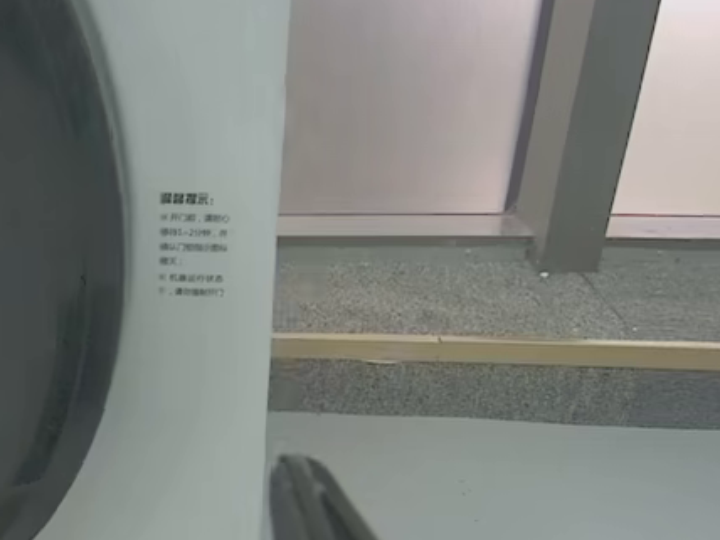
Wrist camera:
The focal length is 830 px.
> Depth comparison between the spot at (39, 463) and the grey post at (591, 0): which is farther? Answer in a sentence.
In terms of distance to the camera, between the spot at (39, 463) and the grey post at (591, 0) the larger belongs to the grey post at (591, 0).
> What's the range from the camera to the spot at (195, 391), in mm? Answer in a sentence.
In this image, the depth of the spot at (195, 391) is roughly 382 millimetres.
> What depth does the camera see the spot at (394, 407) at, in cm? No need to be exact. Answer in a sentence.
In this image, the depth of the spot at (394, 407) is roughly 109 centimetres.
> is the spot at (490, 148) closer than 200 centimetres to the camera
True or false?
True.
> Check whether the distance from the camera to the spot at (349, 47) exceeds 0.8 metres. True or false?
True.
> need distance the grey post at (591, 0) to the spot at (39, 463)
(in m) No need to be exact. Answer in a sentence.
As the crow flies, the grey post at (591, 0) to the spot at (39, 463) is 1.02 metres.
